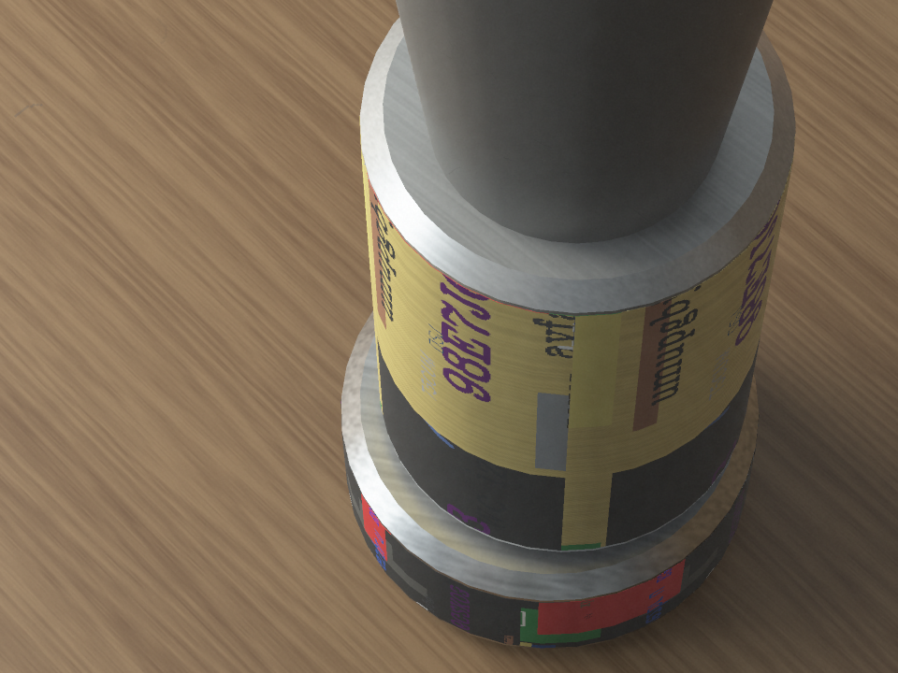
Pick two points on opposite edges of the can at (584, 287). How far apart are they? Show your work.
Actual size: about 7.1 cm
Edges: (371, 281), (767, 294)
Apparent size = sqrt((767 - 371)^2 + (294 - 281)^2) = 396 px
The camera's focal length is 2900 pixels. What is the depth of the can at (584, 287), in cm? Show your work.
Depth = focal length * actual size / apparent size = 2900 * 7.1 / 396 = 52.0 cm
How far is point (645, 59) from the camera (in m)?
0.41
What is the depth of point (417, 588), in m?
0.59
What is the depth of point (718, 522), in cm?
57.8
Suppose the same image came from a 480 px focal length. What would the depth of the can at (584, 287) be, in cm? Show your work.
Depth = focal length * actual size / apparent size = 480 * 7.1 / 396 = 8.6 cm
